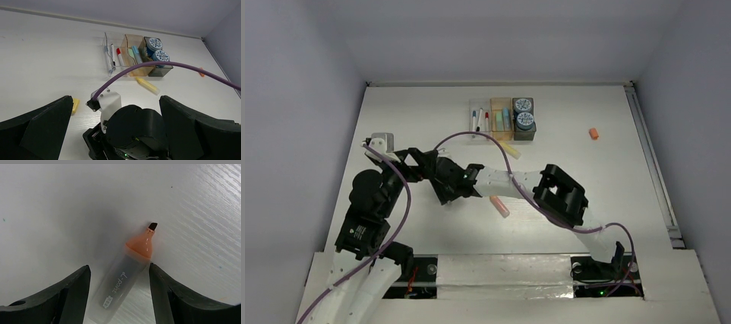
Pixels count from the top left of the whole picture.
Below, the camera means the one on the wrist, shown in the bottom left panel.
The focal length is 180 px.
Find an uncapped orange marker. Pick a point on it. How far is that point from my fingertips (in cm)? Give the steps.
Where the fingertips would meet: pixel (119, 268), depth: about 14.9 cm
Uncapped orange marker: pixel (121, 287), depth: about 14.9 cm
Ahead = object depth - fingertip depth = 14.9 - 14.9 = 0.0 cm
Right of the fingertips: about 0.1 cm
Down from the fingertips: about 1.6 cm
Straight-line distance = sqrt(ahead^2 + right^2 + down^2) = sqrt(0.0^2 + 0.1^2 + 1.6^2) = 1.6 cm
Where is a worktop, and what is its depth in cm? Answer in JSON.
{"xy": [48, 190], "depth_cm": 14.8}
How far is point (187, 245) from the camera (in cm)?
13.8
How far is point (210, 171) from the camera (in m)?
0.123
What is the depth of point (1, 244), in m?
0.171
